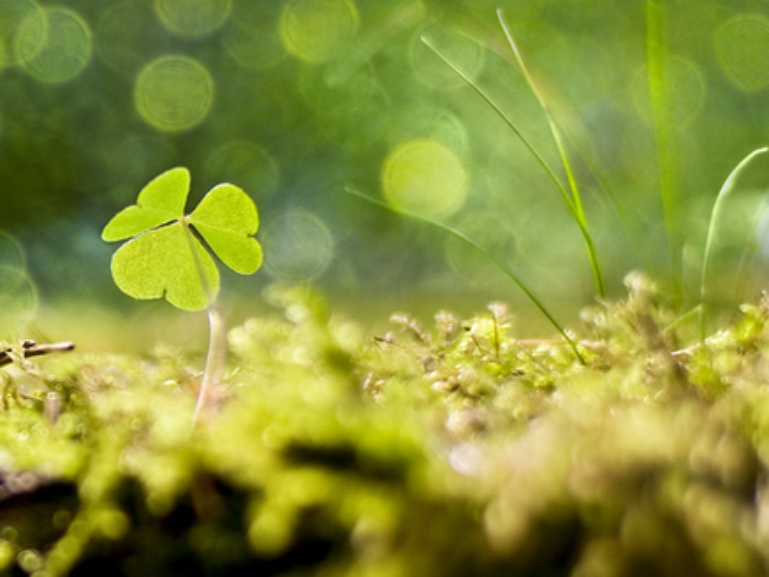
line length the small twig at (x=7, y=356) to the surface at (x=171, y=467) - 6 centimetres
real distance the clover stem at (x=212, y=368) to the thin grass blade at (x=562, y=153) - 7 centimetres
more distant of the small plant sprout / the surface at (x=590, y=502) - the small plant sprout
